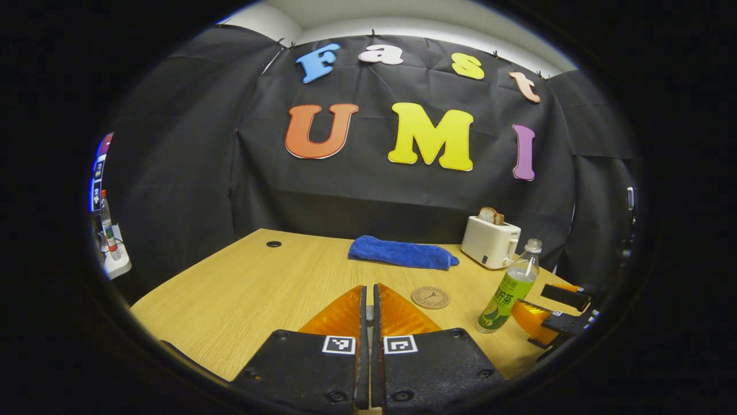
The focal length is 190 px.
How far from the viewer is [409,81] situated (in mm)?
613

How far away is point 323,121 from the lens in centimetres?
67.2

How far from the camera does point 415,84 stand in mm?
611

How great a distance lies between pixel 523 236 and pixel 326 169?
2.988ft

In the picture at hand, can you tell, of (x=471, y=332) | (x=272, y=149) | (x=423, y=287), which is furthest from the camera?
(x=272, y=149)

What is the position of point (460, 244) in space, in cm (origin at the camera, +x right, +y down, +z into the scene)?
(39.3, 16.2, 70.5)

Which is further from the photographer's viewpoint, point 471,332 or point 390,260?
point 390,260

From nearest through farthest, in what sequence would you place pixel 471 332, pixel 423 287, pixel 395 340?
pixel 395 340 < pixel 471 332 < pixel 423 287

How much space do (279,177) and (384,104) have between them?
55.4cm

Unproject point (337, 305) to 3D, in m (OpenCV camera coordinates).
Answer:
(-0.021, 0.072, 0.108)

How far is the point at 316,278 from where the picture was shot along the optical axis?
408mm

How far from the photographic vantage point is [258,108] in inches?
24.90

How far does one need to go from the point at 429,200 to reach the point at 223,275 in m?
0.71

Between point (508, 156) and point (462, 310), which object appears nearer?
point (462, 310)

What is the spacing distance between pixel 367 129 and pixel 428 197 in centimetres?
38.4

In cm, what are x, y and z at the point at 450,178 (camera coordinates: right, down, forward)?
(31.9, -14.4, 65.3)

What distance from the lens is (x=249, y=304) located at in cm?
25.4

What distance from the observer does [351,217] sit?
0.70m

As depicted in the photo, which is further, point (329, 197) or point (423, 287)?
point (329, 197)

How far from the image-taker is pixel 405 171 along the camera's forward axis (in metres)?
0.67

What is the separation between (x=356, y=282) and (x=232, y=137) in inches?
33.46

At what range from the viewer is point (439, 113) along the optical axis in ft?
2.03

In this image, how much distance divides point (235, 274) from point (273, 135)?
2.147 ft
